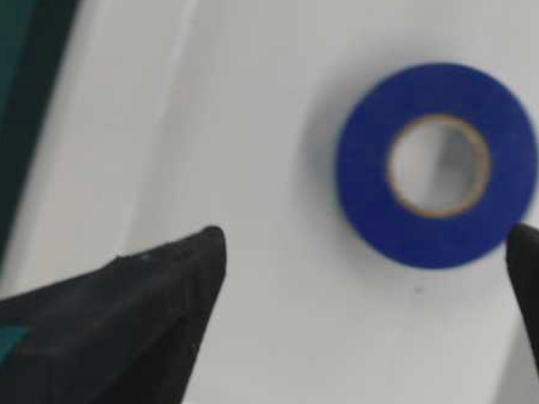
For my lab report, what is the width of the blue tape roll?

2.8 inches wide.

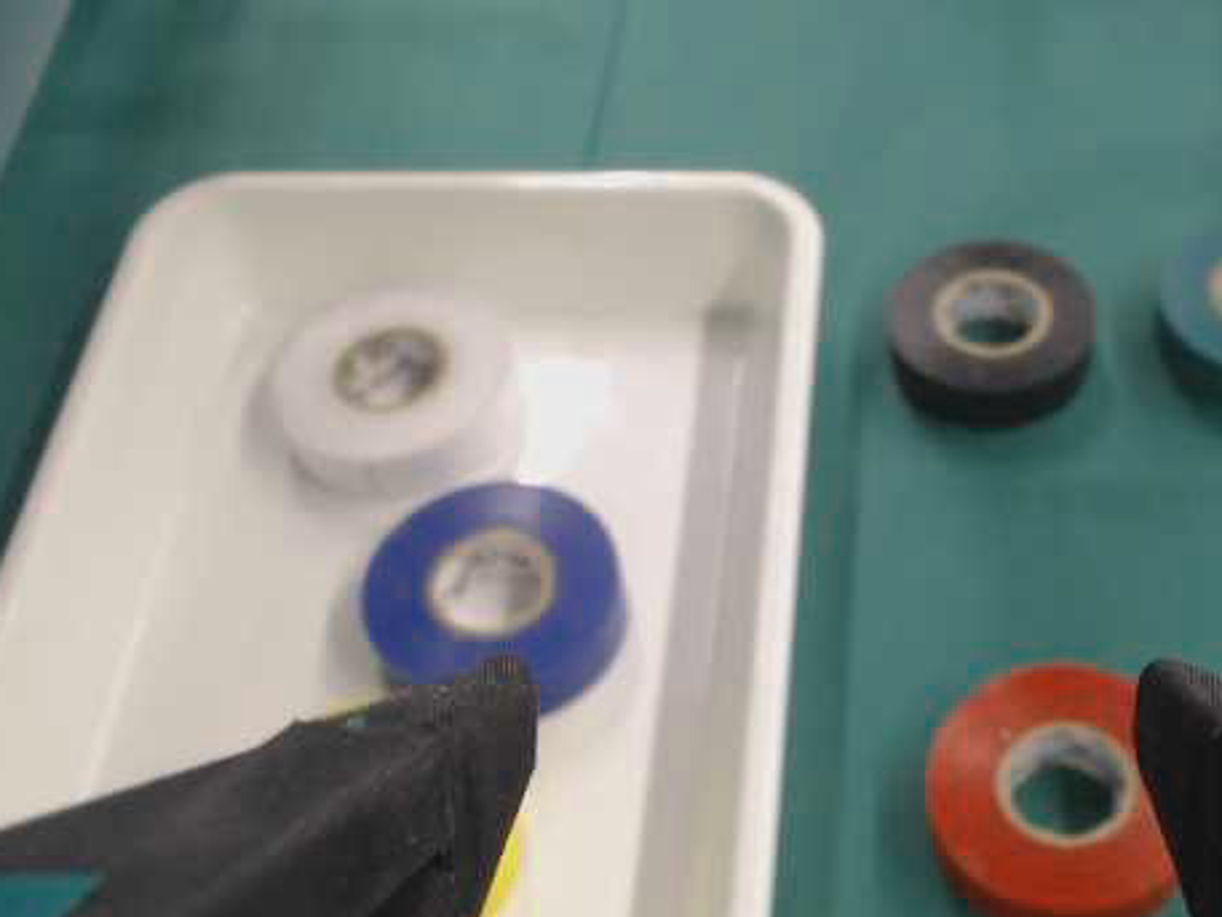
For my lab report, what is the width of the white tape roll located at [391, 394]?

3.1 inches wide.

